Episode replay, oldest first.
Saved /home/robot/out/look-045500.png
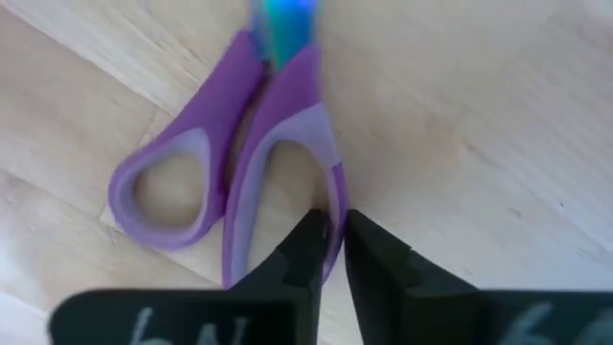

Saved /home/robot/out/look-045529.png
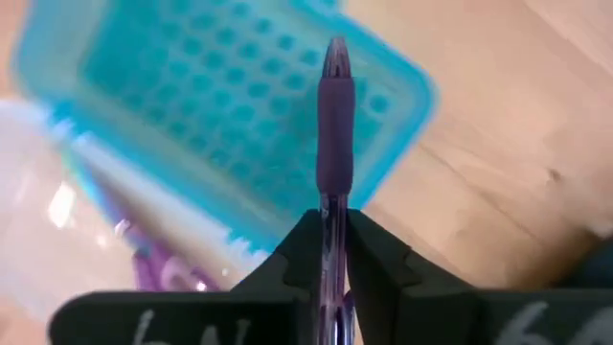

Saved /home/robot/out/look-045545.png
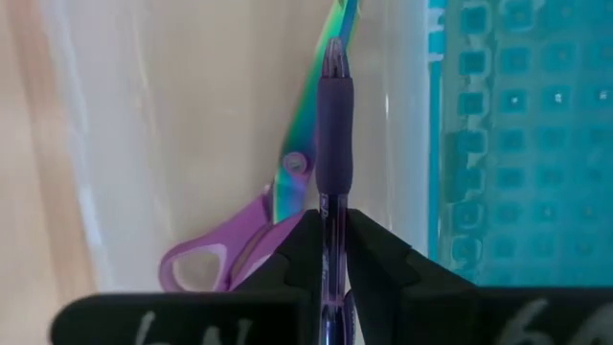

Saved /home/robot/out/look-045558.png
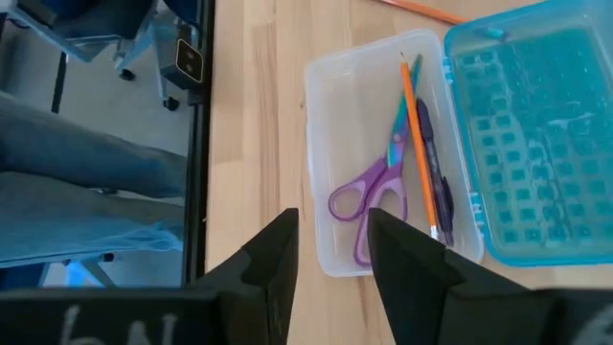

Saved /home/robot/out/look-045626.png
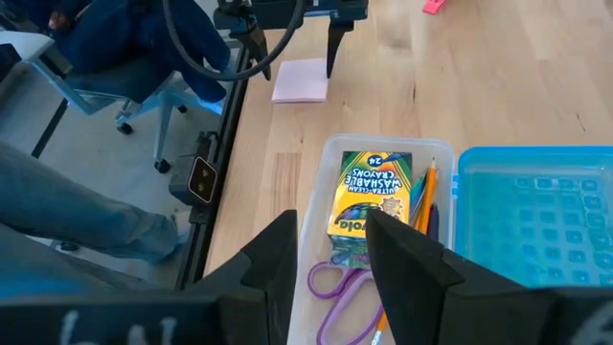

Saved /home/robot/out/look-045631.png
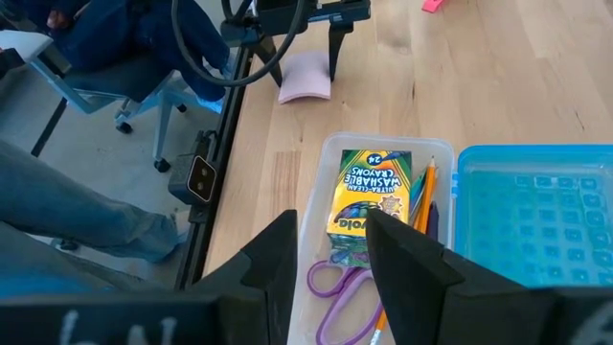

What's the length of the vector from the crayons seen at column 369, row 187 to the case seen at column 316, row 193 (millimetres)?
The distance is about 65 mm.
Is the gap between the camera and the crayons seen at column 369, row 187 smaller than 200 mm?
No
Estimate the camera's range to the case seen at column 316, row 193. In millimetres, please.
Looks like 340 mm.
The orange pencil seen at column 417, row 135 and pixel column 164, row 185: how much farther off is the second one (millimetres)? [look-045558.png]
792 mm.
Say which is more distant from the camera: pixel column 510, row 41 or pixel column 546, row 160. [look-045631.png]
The more distant is pixel column 510, row 41.
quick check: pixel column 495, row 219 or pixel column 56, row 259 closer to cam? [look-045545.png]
That's pixel column 495, row 219.
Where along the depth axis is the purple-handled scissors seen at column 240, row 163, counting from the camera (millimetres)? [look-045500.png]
91 mm or so.
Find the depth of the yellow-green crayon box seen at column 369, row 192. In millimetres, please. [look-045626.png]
Around 295 mm.
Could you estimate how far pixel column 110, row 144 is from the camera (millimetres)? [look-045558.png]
Looks like 896 mm.
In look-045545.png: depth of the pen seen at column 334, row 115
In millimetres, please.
Looks like 87 mm.
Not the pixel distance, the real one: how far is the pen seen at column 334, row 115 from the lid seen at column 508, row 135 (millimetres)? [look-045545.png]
Looks like 91 mm.
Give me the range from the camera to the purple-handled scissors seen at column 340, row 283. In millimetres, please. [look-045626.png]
Approximately 292 mm.
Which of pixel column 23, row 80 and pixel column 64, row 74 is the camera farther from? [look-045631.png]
Pixel column 23, row 80 lies farther out.
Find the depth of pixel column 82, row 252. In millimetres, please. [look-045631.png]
Roughly 1208 mm from the viewpoint.
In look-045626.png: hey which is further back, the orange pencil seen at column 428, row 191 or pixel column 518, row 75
My answer is pixel column 518, row 75.
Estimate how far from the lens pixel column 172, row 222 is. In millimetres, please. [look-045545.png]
The depth is 158 mm.
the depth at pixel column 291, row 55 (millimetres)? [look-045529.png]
187 mm.
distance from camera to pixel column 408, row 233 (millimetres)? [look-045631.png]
It's roughly 86 mm from the lens.
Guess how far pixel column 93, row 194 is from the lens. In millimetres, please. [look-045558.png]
About 804 mm.
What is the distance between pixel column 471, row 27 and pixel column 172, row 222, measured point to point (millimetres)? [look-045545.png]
Roughly 162 mm in a straight line.
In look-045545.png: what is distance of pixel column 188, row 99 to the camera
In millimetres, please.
The camera is 145 mm from pixel column 188, row 99.
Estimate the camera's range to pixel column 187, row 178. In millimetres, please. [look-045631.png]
The camera is 322 mm from pixel column 187, row 178.
